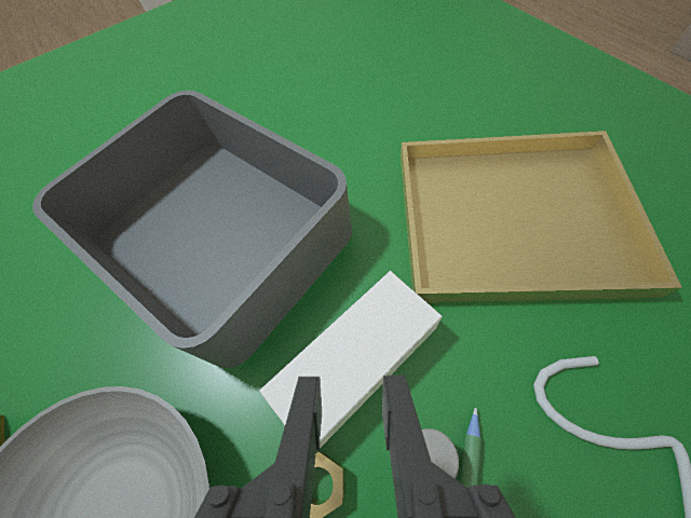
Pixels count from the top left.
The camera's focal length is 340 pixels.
### Report the point-to-point distance between the pen at (472, 453) and point (681, 245).
Approximately 25.3 centimetres.

### How far does the box at (356, 352) lie from the point of view of this shot?
I'd say 23.6 centimetres.

### So how far away from us is the pen at (472, 453) in this picture?
Approximately 22.3 centimetres.

### What's the range from the camera to point (638, 19)?
Approximately 157.7 centimetres.

### Along the viewing direction, how far away is the nut at (338, 490)?
It's roughly 21.4 centimetres from the lens.

### Is the camera more than 10 centimetres away from point (555, 391)? (yes/no)
Yes

